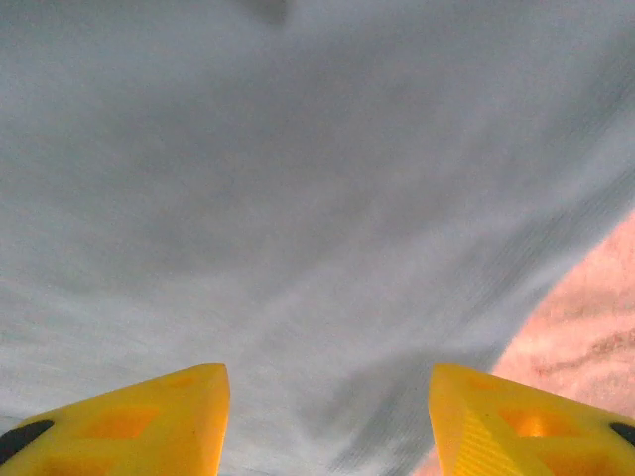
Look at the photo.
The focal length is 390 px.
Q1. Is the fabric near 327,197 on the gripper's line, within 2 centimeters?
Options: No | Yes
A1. No

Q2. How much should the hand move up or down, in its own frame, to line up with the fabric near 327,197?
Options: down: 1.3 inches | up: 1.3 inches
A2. up: 1.3 inches

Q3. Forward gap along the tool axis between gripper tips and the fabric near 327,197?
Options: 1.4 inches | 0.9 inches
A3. 1.4 inches

